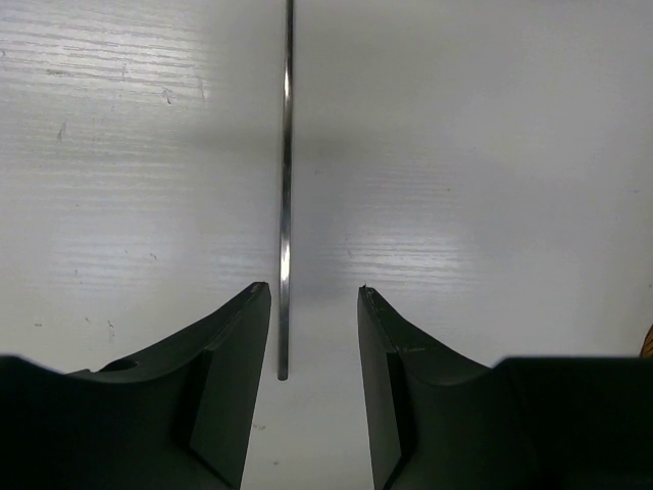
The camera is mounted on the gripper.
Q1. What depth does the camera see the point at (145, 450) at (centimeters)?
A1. 5.9

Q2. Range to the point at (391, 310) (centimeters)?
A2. 11.4

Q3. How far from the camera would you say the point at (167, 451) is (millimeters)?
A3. 64

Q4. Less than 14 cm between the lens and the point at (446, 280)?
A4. Nope

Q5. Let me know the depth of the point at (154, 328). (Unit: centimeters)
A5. 22.7

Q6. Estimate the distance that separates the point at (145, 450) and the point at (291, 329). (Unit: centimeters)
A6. 18.9

